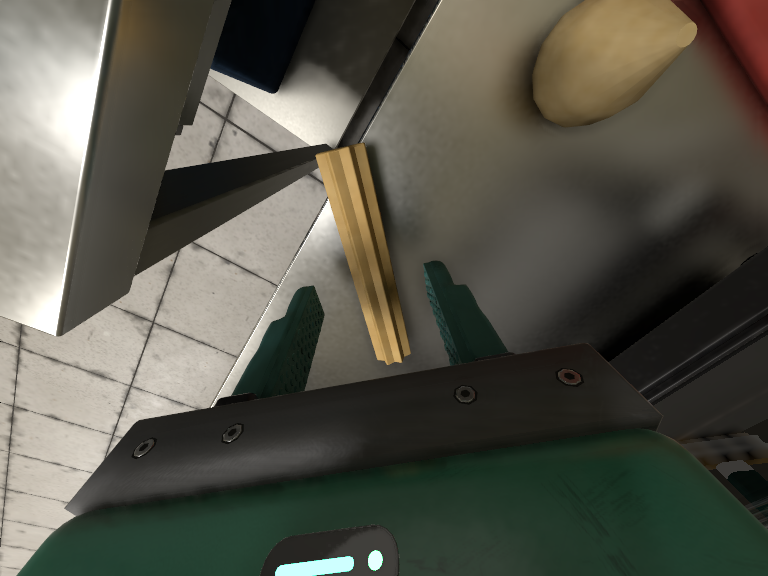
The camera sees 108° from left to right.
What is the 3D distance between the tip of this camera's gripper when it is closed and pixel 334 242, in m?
0.048

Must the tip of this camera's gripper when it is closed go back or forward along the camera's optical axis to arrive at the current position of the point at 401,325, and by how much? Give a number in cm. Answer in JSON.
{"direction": "forward", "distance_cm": 3.7}

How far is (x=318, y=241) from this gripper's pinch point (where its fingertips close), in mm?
54

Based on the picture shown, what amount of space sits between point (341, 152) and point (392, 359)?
0.442ft

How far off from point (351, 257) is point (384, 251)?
0.020m

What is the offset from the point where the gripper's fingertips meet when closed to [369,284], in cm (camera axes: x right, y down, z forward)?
(-0.2, -0.3, 1.5)

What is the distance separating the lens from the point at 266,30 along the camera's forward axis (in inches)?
21.00

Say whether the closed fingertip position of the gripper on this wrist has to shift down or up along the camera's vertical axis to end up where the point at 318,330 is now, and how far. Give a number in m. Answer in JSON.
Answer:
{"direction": "down", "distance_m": 0.021}

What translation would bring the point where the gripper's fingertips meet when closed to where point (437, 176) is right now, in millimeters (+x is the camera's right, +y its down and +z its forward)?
(38, -66, 10)

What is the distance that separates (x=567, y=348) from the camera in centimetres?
6.2

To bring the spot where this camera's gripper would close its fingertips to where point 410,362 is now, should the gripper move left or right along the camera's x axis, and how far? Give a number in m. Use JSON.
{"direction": "right", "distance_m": 0.029}

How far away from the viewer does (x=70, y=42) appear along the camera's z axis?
0.228 feet

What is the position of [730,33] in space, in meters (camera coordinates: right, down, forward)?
(0.162, -0.119, 0.130)

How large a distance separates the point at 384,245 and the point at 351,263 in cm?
2.3

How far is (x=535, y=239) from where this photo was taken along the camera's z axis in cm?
18.3

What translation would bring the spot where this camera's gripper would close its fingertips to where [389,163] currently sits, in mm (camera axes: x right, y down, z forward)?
(10, -72, 6)

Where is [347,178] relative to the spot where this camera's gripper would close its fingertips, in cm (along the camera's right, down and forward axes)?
(-1.2, -5.6, -1.3)

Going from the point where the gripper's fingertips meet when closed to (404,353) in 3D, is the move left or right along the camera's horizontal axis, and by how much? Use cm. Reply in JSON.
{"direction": "right", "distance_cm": 2.1}

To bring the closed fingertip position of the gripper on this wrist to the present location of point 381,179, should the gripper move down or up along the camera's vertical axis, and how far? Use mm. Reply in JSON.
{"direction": "up", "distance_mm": 64}

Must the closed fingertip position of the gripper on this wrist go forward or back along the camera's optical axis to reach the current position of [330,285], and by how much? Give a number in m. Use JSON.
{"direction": "forward", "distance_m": 0.042}
